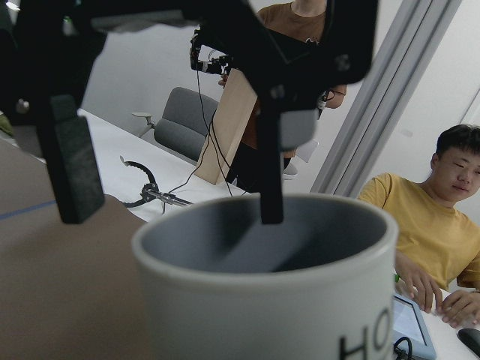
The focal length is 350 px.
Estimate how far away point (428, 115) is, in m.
2.145
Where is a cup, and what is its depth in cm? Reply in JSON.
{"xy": [238, 288], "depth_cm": 7.9}
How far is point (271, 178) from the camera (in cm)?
14.5
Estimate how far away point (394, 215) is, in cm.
126.5
